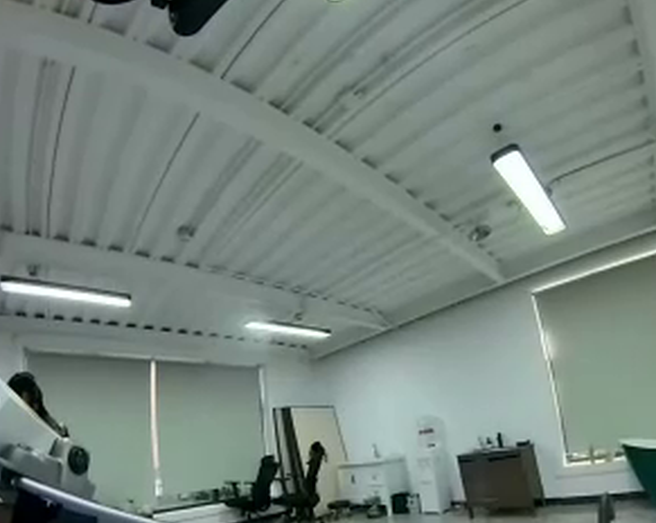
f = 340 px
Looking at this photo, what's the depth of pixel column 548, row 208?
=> approximately 2410 mm
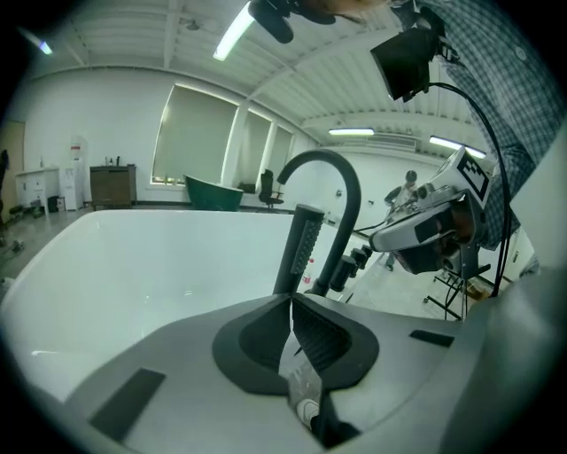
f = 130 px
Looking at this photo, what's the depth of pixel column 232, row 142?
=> approximately 2926 mm
